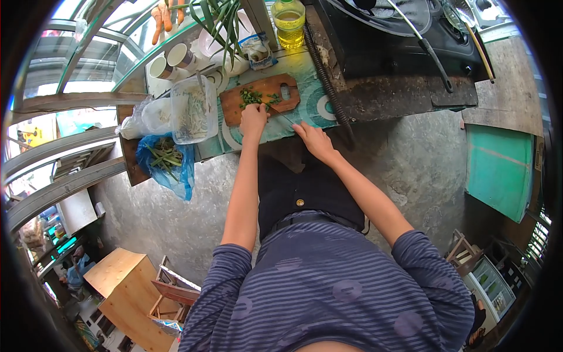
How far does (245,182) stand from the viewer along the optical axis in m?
0.35

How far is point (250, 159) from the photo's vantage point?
1.218ft

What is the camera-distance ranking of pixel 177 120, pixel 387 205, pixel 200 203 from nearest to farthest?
pixel 387 205 → pixel 177 120 → pixel 200 203

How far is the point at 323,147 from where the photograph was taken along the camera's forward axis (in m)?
0.43

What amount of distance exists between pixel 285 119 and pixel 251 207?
29.8 centimetres

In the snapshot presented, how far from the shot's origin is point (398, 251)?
8.75 inches

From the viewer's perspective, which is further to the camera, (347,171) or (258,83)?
(258,83)

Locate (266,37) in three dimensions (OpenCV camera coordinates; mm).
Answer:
(-41, -353, 372)

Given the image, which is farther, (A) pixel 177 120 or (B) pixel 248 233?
(A) pixel 177 120

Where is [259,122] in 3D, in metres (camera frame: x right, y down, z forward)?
(-0.051, -0.116, 0.401)

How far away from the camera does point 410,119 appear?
1.24 m

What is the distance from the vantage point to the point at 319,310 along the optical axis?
0.15m

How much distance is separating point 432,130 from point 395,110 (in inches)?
54.67

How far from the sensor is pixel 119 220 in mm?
1915

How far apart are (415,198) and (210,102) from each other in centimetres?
189.9

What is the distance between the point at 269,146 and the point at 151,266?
8.782ft

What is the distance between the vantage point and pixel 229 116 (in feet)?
1.67

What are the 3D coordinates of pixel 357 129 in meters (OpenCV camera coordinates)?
(0.598, -0.349, 1.310)

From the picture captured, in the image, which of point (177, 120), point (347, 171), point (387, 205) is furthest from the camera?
point (177, 120)

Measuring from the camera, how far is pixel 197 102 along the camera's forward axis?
51.9 centimetres

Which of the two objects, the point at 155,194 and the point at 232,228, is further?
the point at 155,194

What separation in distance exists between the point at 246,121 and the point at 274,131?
0.14 meters

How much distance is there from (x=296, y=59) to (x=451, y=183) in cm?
230.4
